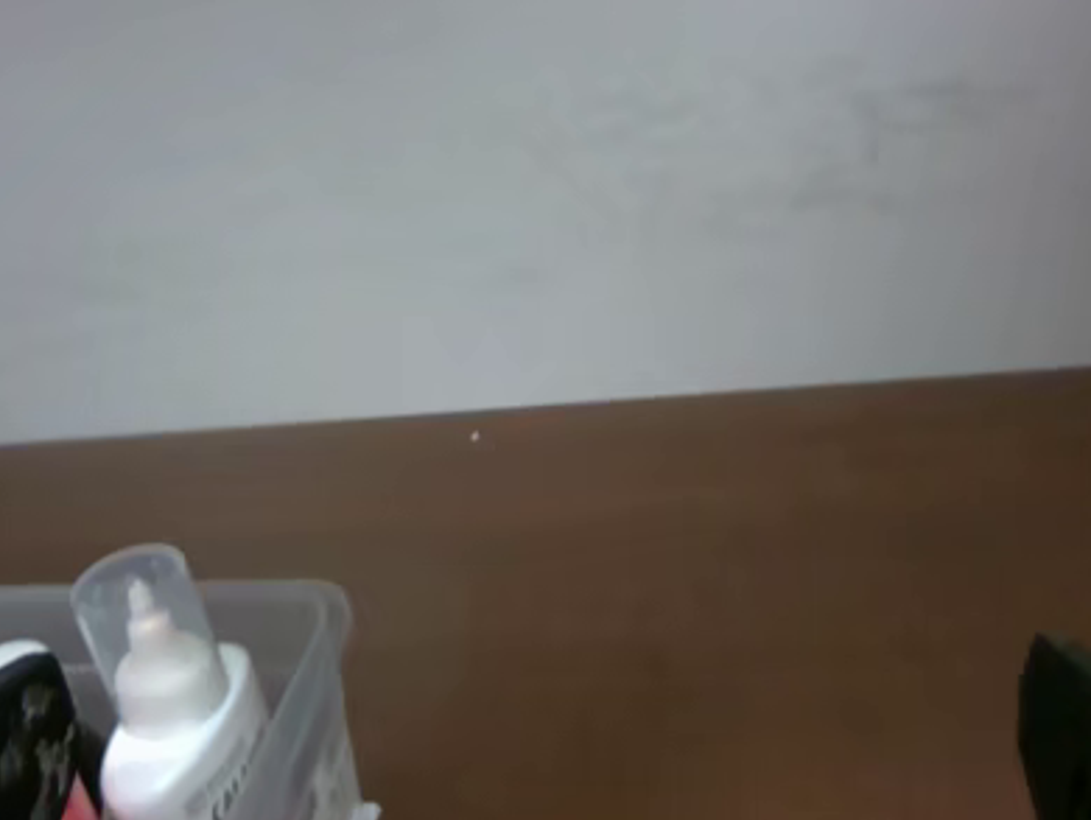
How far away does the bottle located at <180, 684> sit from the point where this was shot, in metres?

Roughly 0.250 m.

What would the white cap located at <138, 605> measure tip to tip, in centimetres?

around 5.0 cm

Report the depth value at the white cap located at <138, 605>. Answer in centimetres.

Around 24.6 cm.

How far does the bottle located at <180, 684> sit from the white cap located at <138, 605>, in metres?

That's roughly 0.025 m.

